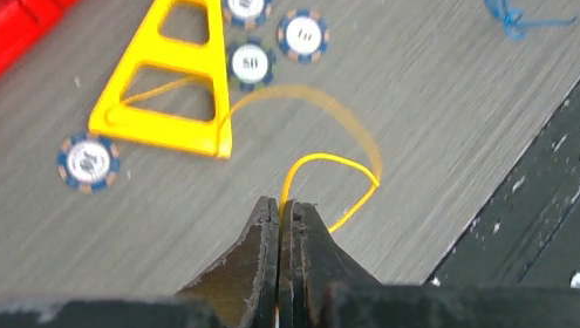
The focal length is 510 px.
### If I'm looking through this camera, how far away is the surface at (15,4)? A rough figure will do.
30 cm

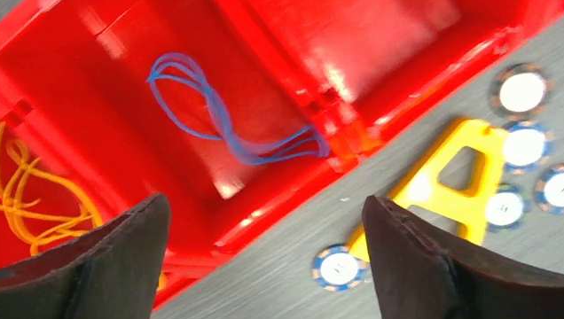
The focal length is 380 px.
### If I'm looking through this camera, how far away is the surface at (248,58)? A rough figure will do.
26 cm

